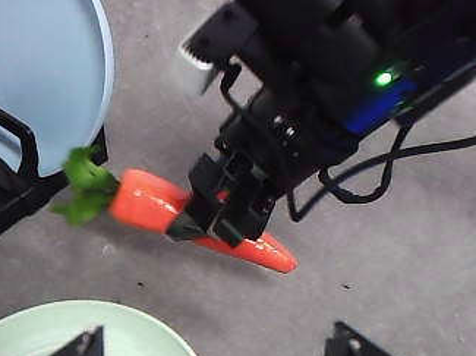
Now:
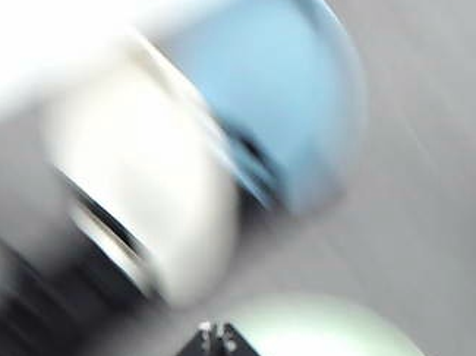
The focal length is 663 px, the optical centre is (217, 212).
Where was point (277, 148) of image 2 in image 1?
[24, 102]
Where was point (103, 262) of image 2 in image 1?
out of view
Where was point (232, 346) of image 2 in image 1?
on the gripper
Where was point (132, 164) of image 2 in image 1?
out of view
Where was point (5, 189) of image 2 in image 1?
out of view
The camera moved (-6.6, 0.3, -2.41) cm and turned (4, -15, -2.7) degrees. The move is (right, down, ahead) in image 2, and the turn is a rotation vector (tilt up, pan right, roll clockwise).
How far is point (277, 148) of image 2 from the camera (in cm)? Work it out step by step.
Match in image 1: (24, 102)
Lens distortion: small
Corrected for the turn = (24, 102) rotated by (-4, 15, 2.7) degrees = (208, 148)
Parallax in x = 208 - 277 = -69 px
Pixels from centre = 208 - 217 = -9 px
Depth = (focal length * move right - pixels from centre * move ahead) / parallax = (663 * (-6.6) - (-9) * (-2.41)) / (-69) = (-4375.8 - 21.69) / (-69) = -4397.49 / (-69) = 63.7 cm
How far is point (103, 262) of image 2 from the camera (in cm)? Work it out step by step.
Match in image 1: out of view, so can't triangulate
Depth by eye ≈ 61.0 cm
